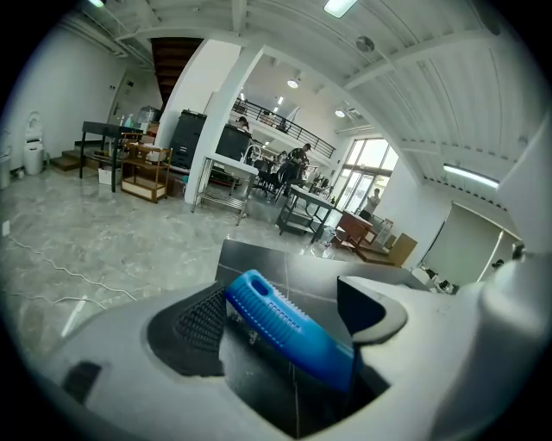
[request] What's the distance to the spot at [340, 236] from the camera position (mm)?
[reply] 2635 millimetres.
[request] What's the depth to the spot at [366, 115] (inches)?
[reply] 71.3 inches.
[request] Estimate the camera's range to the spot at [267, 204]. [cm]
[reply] 231.5 centimetres.
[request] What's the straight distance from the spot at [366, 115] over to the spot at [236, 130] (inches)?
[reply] 94.5 inches.
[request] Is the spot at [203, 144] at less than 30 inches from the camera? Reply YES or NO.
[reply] NO.
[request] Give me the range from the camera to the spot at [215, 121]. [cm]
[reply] 136.6 centimetres.
